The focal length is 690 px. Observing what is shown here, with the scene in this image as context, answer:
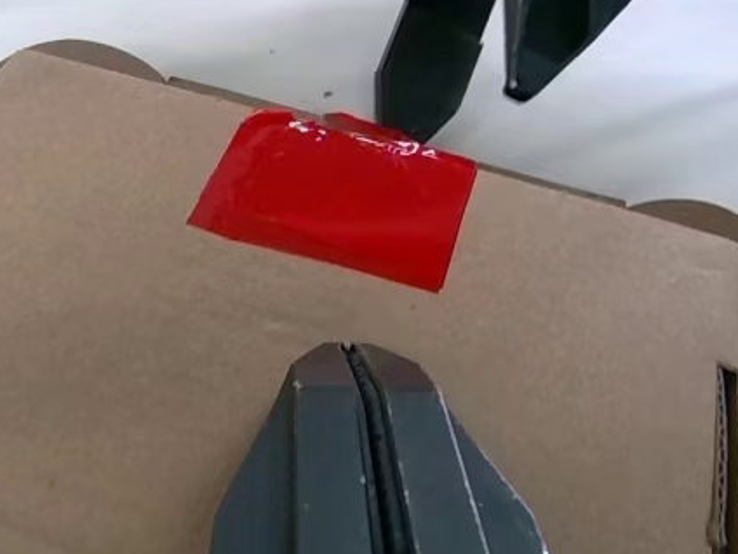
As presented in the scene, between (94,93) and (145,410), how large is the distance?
0.071 metres

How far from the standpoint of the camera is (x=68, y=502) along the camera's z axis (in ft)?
0.269

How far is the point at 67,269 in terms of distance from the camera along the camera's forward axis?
4.11 inches

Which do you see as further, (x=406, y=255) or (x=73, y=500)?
(x=406, y=255)

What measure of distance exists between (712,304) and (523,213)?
0.034 meters

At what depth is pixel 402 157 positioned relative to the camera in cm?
12.7

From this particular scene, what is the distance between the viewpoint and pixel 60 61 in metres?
0.135

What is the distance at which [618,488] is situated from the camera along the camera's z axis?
9.6cm

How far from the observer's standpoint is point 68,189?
115 millimetres

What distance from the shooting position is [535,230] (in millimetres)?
121

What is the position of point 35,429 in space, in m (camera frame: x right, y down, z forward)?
(-0.045, 0.020, 0.087)

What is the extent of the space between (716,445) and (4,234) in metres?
0.115

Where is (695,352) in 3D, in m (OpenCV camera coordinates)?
(0.051, 0.012, 0.111)

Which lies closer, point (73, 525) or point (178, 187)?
point (73, 525)

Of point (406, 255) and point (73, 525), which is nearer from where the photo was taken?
point (73, 525)

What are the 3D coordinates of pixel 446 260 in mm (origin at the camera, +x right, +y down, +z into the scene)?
(13, -3, 116)

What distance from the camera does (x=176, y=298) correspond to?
0.339ft

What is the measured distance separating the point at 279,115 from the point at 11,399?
0.231ft

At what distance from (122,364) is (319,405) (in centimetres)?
3.8

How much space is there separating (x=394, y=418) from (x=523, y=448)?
0.112ft

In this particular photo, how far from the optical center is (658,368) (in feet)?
0.355
